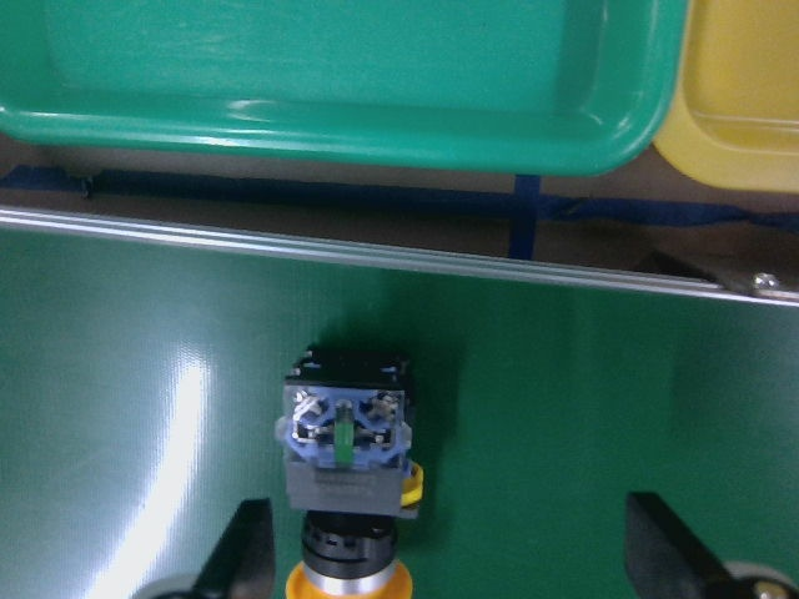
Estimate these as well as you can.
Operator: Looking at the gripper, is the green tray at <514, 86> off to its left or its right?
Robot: right
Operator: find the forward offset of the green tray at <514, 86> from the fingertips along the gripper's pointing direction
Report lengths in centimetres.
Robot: 6.9
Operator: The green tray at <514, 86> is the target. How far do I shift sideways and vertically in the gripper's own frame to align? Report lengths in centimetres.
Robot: right: 3.0; up: 13.0
